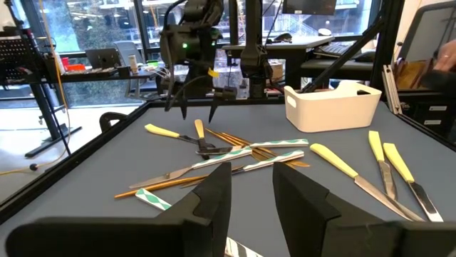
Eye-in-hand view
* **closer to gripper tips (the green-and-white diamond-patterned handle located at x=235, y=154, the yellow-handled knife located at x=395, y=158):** the green-and-white diamond-patterned handle
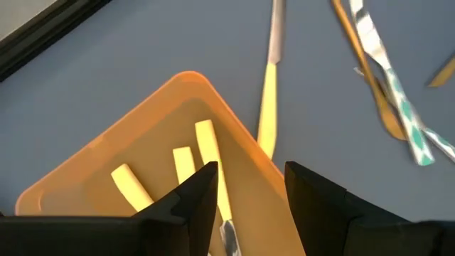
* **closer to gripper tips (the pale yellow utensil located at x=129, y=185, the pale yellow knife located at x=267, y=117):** the pale yellow knife
